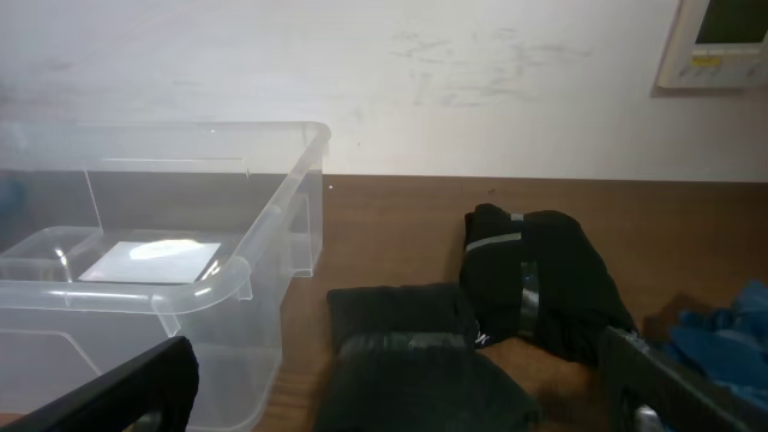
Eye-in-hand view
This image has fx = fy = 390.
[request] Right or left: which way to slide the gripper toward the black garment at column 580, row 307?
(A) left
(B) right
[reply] B
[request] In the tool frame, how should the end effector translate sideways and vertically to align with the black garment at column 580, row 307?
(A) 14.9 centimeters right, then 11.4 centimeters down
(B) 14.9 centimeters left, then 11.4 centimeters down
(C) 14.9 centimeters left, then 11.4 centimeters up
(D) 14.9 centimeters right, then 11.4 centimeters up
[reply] A
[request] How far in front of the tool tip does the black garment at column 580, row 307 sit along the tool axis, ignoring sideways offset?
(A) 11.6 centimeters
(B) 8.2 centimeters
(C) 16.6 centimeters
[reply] C
